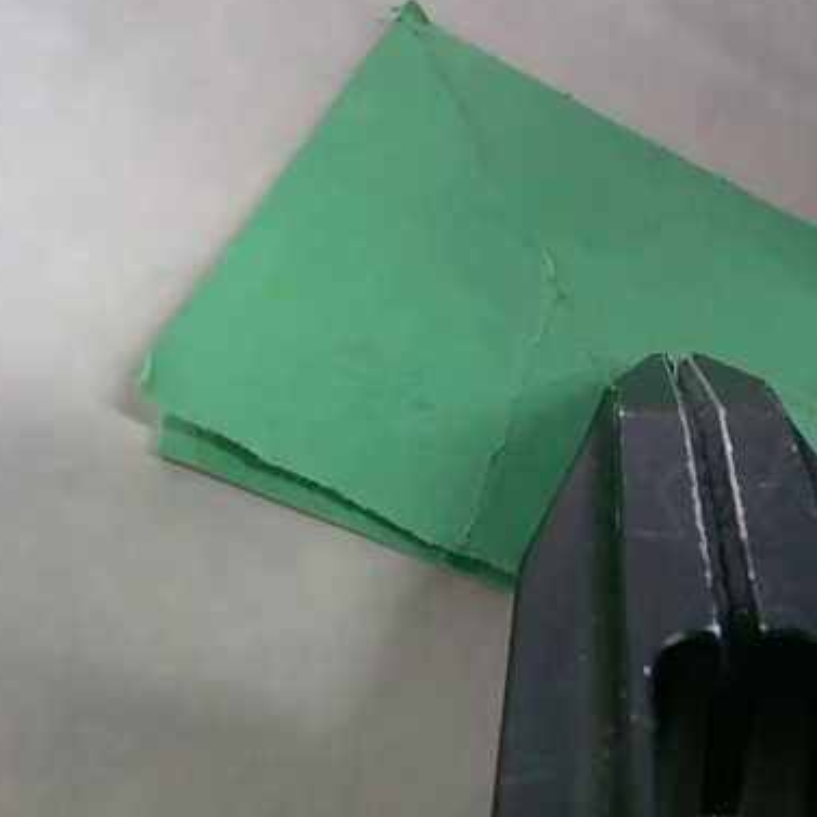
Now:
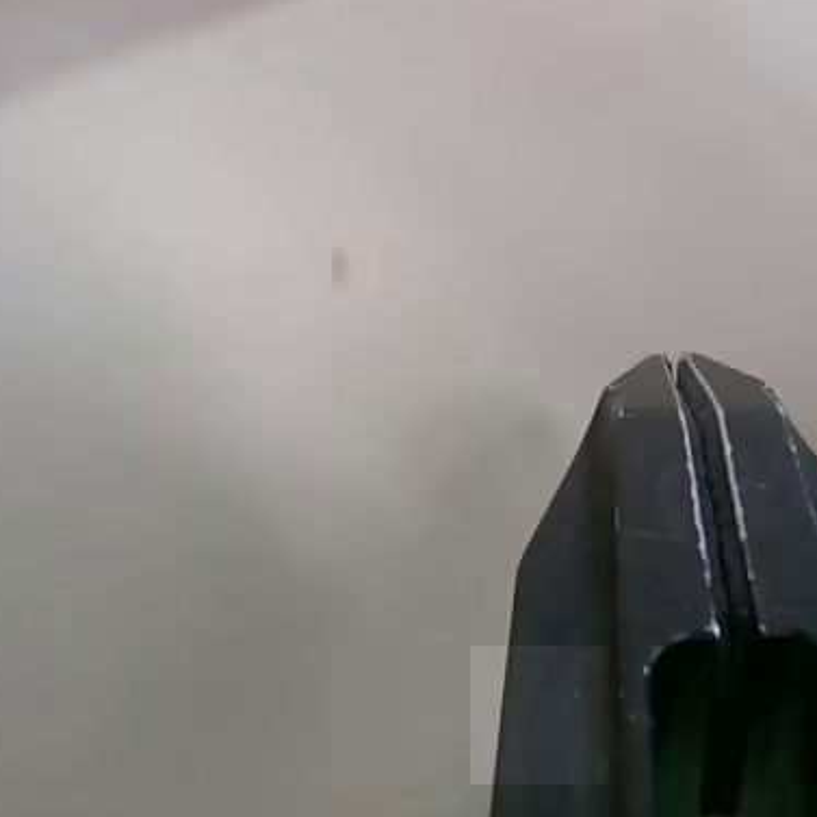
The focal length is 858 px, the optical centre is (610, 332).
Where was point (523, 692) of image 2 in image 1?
on the gripper
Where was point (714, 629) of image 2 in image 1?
on the gripper
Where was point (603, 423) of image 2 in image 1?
on the gripper
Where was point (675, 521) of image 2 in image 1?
on the gripper
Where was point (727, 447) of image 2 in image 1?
on the gripper
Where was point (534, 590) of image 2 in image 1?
on the gripper
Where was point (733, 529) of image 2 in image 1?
on the gripper
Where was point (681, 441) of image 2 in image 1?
on the gripper
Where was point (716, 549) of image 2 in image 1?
on the gripper
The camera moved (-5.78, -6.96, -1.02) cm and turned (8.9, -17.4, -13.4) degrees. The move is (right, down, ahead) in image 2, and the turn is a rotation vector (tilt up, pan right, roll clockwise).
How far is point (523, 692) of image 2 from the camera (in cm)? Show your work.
In image 1: it moves with the camera, so can't triangulate
Estimated depth: about 5.7 cm
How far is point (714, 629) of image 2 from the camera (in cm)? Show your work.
In image 1: it moves with the camera, so can't triangulate
Estimated depth: about 5.9 cm
